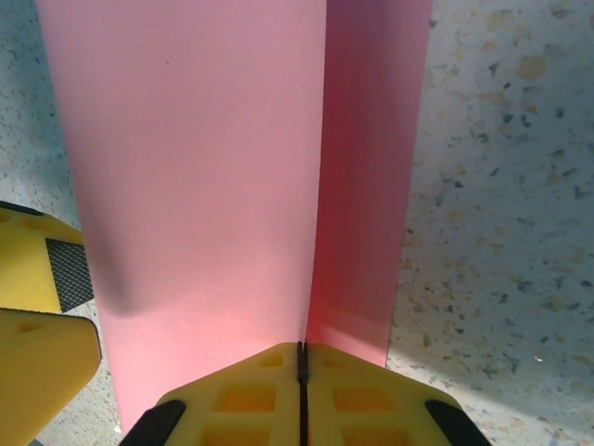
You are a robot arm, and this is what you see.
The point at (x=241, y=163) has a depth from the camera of 10.0 centimetres.
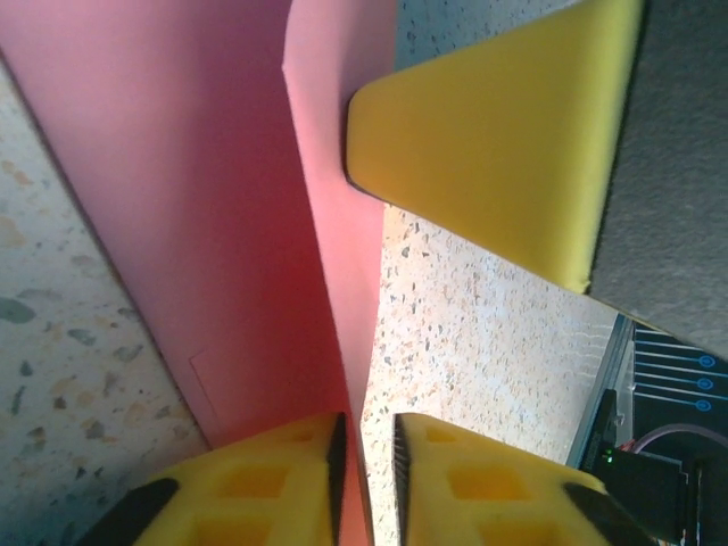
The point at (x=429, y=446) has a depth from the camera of 7.3 centimetres.
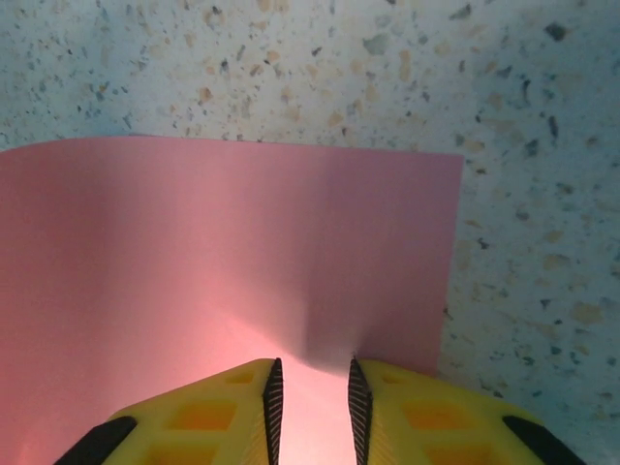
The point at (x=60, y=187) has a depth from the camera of 11.8 centimetres.
